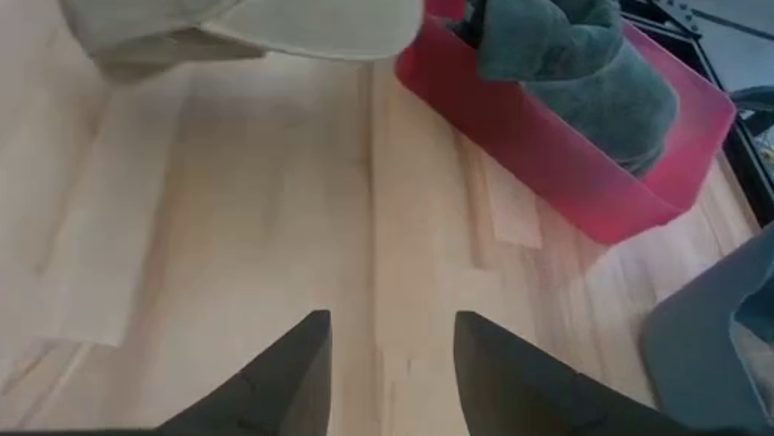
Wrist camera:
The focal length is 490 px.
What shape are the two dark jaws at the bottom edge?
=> They are wedge-shaped, narrowing toward their tips.
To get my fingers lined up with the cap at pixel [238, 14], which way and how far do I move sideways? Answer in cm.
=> 6 left
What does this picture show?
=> It shows a pale wooden surface with a pinkish-red container holding grey-green cloth, and a beige cap-like item at the top.
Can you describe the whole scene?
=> A light wooden surface made of joined strips fills most of the view. A pinkish-red open container with dark grey-green fabric in it sits toward the upper right, and a beige item resembling a cap is at the upper left. Part of a blue-grey object shows at the right edge.
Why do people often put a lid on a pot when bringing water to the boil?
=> The lid traps heat, so the water boils sooner.
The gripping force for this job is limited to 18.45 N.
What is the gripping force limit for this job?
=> 18.45 N
